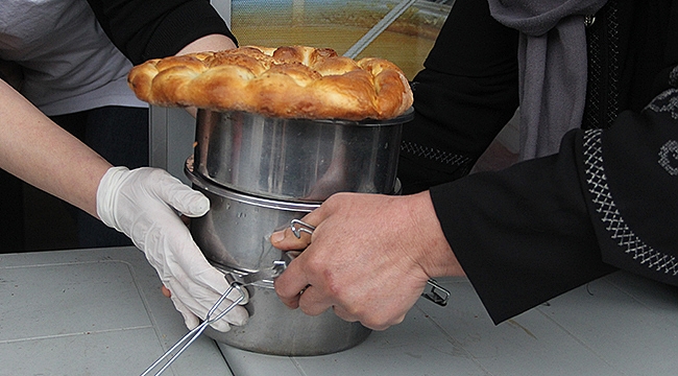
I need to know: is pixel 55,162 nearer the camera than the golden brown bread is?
No.
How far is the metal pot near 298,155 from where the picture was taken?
89.7cm.
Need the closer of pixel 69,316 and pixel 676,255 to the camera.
Pixel 676,255.
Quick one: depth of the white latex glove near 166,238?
98.6cm.
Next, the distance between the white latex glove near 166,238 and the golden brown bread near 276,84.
21.1cm.
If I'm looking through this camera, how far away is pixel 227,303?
96.0cm.
